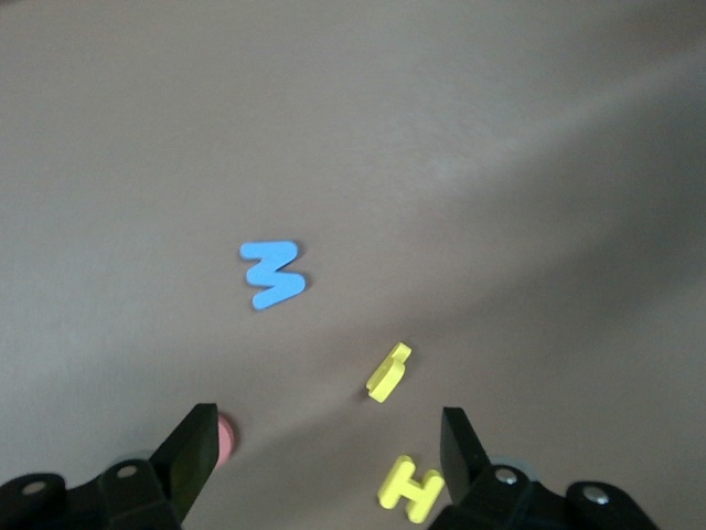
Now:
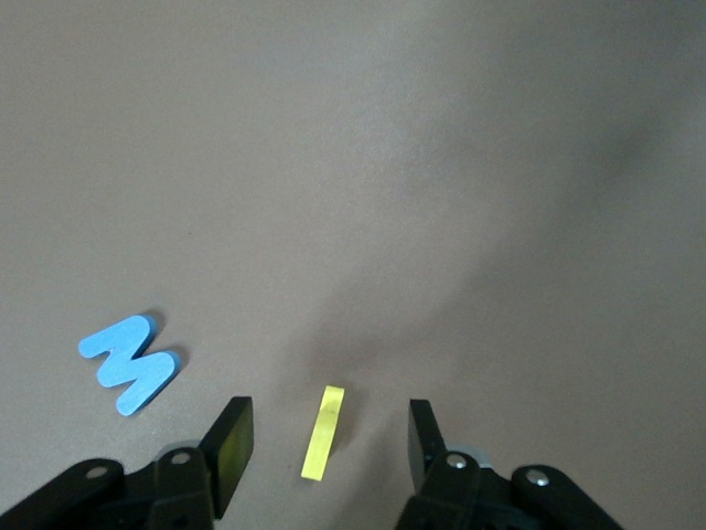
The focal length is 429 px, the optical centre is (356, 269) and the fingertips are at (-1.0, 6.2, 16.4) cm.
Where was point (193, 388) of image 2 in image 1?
[308, 307]
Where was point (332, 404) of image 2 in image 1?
[401, 356]
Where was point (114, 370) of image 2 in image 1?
[259, 274]
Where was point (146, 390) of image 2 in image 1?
[276, 296]
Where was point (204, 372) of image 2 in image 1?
[319, 299]
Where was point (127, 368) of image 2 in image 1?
[269, 276]
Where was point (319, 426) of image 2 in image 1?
[386, 367]
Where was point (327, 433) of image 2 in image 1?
[393, 373]
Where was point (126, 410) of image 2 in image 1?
[258, 305]
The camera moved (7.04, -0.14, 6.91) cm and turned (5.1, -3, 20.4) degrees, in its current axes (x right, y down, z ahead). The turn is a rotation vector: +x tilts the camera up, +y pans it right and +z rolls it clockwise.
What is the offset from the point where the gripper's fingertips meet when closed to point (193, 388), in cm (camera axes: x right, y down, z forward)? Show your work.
Match in image 1: (308, 307)
Lens distortion: small
Corrected for the turn = (308, 307) rotated by (-5.1, 3, -20.4) degrees = (353, 355)
Shift in x = 353 - 193 = 160 px
Pixels from centre = 353 - 356 = -3 px
Depth = (focal length * move right - pixels from centre * move ahead) / shift = (429 * 7.04 - (-3) * 6.91) / 160 = (3020.16 - (-20.73)) / 160 = 3040.89 / 160 = 19.0 cm
Right of the camera = (x - centre x) * depth / focal length = (193 - 356) * 19.0 / 429 = -7.2 cm
Down from the camera = (y - centre y) * depth / focal length = (388 - 269) * 19.0 / 429 = 5.3 cm
From the fingertips = (right, down, depth) - fingertips = (-7.2, 5.3, 19.0) - (-1.0, 6.2, 16.4) = (-6.2, -0.9, 2.6) cm
Between the fingers? no
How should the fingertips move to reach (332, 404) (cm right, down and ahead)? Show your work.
Match in image 1: (401, 356)
Lens distortion: small
Corrected for the turn = (401, 356) rotated by (-5.1, 3, -20.4) degrees = (460, 371)
Shift in x = 460 - 332 = 128 px
Pixels from centre = 460 - 356 = 104 px
Depth = (focal length * move right - pixels from centre * move ahead) / shift = (429 * 7.04 - 104 * 6.91) / 128 = (3020.16 - 718.64) / 128 = 2301.52 / 128 = 18.0 cm
Right of the camera = (x - centre x) * depth / focal length = (332 - 356) * 18.0 / 429 = -1.0 cm
Down from the camera = (y - centre y) * depth / focal length = (404 - 269) * 18.0 / 429 = 5.7 cm
From the fingertips = (right, down, depth) - fingertips = (-1.0, 5.7, 18.0) - (-1.0, 6.2, 16.4) = (0.0, -0.5, 1.6) cm
Between the fingers? no
